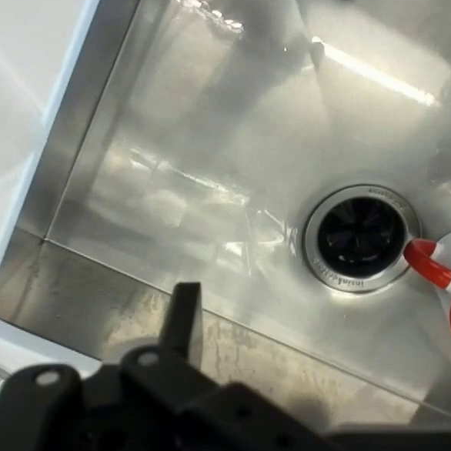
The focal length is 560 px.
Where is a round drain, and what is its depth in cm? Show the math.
Position in the image: (363, 223)
Edge pixels: (340, 289), (379, 187)
Span in the image = √((379 - 340)² + (289 - 187)²) = 109 px
Actual span ≈ 11.6 cm
Depth = focal length · actual span / span in the image = 560 · 11.6 / 109 = 59.6 cm
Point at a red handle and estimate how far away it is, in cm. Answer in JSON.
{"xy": [421, 246], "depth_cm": 53.9}
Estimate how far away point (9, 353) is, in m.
0.444
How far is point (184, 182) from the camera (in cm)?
54.2
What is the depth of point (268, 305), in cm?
59.4
